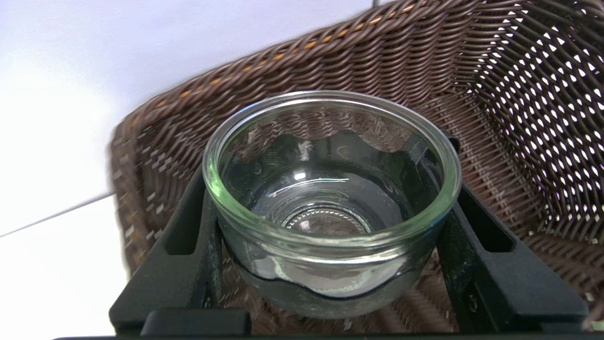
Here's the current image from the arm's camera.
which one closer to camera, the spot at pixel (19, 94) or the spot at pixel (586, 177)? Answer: spot at pixel (19, 94)
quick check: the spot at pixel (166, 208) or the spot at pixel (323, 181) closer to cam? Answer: spot at pixel (323, 181)
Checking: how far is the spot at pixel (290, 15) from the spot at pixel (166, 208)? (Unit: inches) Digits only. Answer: 5.3
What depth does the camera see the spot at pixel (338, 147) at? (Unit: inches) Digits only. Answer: 5.3
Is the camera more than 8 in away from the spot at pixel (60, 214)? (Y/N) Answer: Y
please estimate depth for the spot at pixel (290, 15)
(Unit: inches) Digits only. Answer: 6.7
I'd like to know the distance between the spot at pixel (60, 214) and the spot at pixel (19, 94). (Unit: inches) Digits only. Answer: 7.1
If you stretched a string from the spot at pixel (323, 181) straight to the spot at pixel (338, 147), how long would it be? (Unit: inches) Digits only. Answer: 0.7
